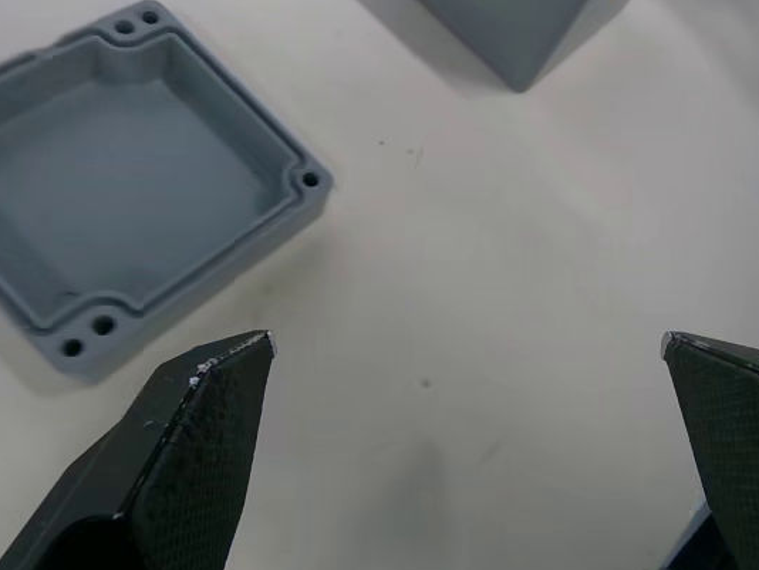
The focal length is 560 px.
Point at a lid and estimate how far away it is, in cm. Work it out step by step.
Pixel: (117, 257)
Edges: (23, 55), (207, 298)
Size in the image = √((207 − 23)² + (298 − 55)²) = 305 px
True size ≈ 7.4 cm
Depth = focal length × true size / size in the image = 560 × 7.4 / 305 = 13.6 cm
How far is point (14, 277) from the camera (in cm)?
12.3
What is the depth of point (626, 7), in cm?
22.3
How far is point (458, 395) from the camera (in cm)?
14.8
